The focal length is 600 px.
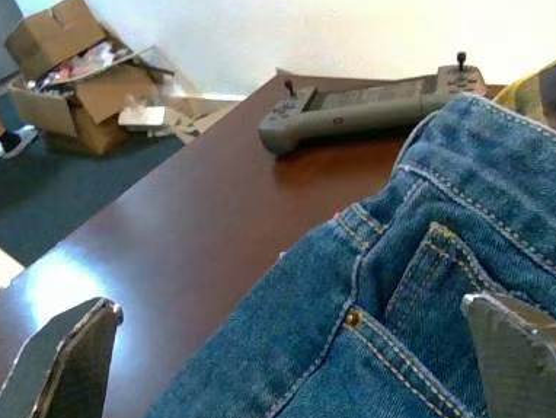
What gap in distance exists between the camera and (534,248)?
0.699ft

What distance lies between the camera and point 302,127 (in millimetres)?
573

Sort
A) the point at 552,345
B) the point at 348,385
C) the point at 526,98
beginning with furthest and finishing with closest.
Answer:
the point at 526,98, the point at 348,385, the point at 552,345

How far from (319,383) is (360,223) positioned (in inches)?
2.70

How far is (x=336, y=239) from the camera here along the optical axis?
257 millimetres

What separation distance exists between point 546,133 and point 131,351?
1.020ft

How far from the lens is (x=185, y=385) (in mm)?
256

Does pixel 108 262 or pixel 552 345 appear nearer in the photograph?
pixel 552 345

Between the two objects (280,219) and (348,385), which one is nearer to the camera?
(348,385)

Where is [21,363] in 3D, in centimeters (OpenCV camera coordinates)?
(-3.7, 2.2, 8.4)

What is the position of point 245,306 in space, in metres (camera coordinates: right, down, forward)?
(-0.016, 0.045, 0.273)

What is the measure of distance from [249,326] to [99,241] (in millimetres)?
341

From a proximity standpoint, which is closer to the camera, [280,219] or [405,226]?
[405,226]

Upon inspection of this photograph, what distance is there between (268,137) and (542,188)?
387 mm

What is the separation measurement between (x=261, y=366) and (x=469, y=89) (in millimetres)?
354

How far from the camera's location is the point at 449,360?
0.22 meters

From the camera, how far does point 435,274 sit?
0.23 m

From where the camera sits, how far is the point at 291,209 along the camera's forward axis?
1.682 ft

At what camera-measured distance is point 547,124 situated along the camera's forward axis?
1.182 feet

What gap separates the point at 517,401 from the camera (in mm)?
91

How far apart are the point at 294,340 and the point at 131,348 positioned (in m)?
0.21

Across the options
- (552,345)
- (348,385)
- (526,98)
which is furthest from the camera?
(526,98)

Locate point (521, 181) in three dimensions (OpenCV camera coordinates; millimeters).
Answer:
(92, -10, 227)
